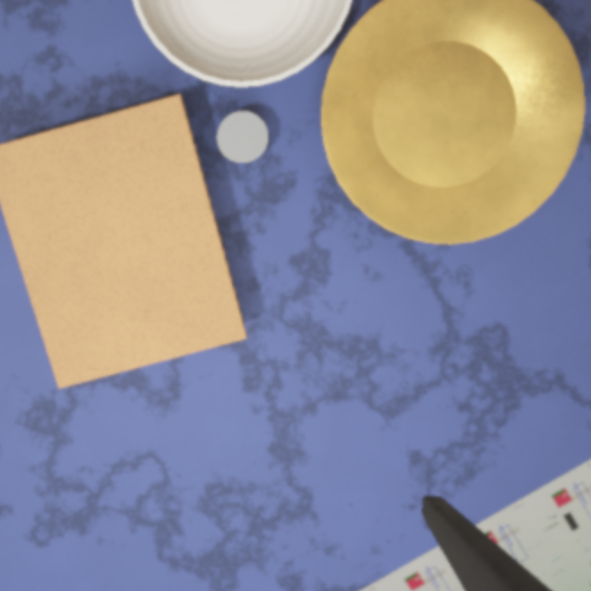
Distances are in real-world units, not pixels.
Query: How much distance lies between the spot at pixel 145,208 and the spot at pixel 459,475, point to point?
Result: About 30.7cm.
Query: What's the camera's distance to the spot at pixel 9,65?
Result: About 39.1cm.
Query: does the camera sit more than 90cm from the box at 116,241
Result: No.
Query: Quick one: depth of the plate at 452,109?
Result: About 43.5cm.
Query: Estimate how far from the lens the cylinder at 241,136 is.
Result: About 39.8cm.
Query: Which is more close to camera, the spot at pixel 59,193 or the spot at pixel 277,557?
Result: The spot at pixel 59,193.
